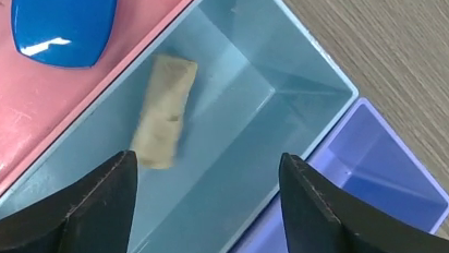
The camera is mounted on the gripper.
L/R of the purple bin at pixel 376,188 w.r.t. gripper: Right.
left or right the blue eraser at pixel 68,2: Left.
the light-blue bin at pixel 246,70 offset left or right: Right 19 millimeters.
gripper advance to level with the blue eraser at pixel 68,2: 69 millimeters.
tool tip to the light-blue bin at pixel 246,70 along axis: 83 millimeters.
